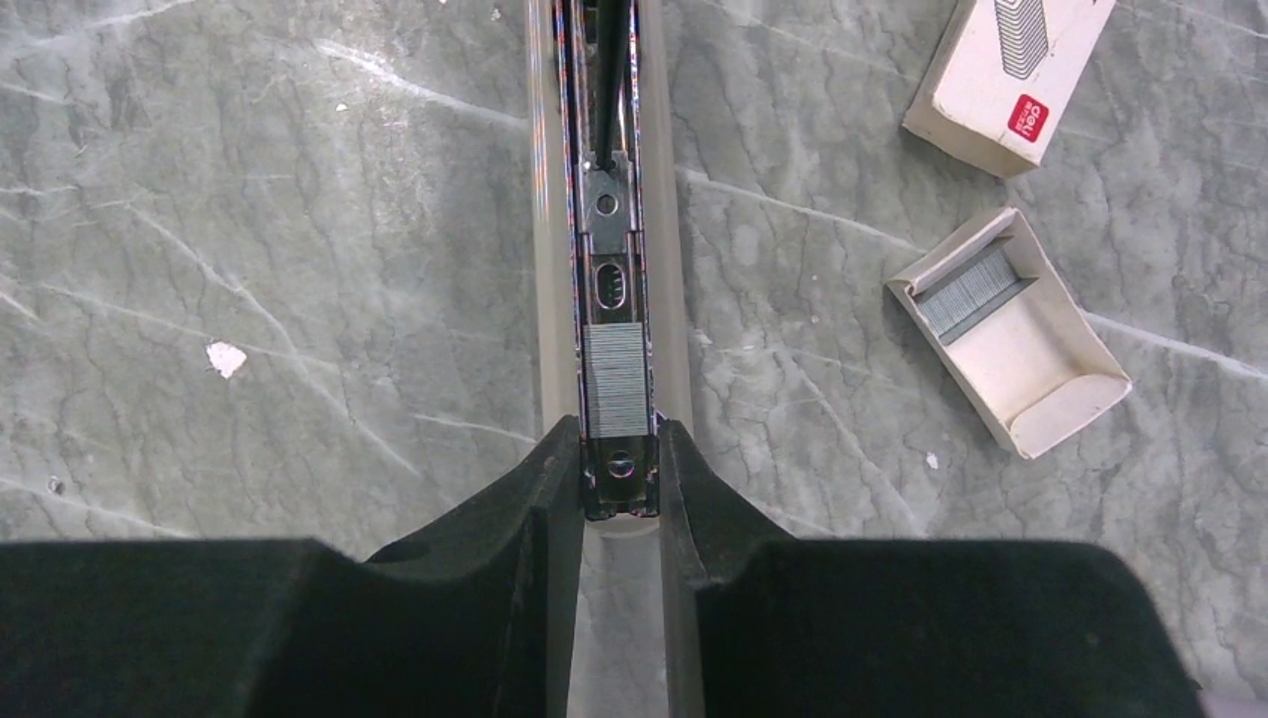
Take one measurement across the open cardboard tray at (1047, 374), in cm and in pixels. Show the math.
Physical size ≈ 5.5 cm
Edges: (947, 238), (1080, 428)
Size in pixels = √((1080 - 947)² + (428 - 238)²) = 232 px
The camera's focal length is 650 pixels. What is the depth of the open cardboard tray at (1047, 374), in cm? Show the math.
Distance from the camera = focal length × physical size / size in pixels = 650 × 5.5 / 232 = 15.4 cm
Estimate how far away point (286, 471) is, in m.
0.164
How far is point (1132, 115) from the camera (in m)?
0.163
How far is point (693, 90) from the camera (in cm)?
16.0
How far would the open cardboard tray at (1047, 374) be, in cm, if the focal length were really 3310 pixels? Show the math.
Distance from the camera = focal length × physical size / size in pixels = 3310 × 5.5 / 232 = 78.5 cm
